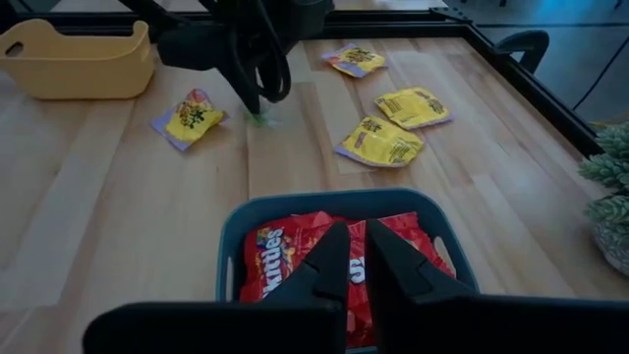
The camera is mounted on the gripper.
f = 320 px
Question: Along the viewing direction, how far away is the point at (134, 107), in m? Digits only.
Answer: 0.386

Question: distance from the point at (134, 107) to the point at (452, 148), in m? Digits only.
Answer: 0.381

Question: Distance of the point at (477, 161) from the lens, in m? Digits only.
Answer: 0.355

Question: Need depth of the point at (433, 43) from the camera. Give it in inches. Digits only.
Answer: 21.7

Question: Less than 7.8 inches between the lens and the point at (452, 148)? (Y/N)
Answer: N

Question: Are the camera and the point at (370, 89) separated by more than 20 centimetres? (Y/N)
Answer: Y

